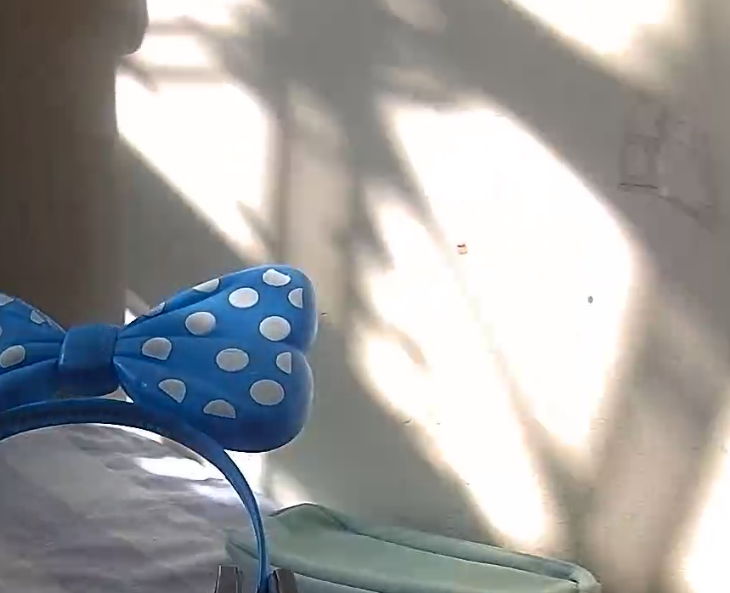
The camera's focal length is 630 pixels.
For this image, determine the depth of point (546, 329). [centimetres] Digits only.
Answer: 33.8
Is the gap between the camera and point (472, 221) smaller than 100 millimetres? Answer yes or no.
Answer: no
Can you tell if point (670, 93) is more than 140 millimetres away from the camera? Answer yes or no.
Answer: yes
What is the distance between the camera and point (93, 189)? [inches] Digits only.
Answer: 19.5
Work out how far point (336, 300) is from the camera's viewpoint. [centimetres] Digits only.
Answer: 40.4
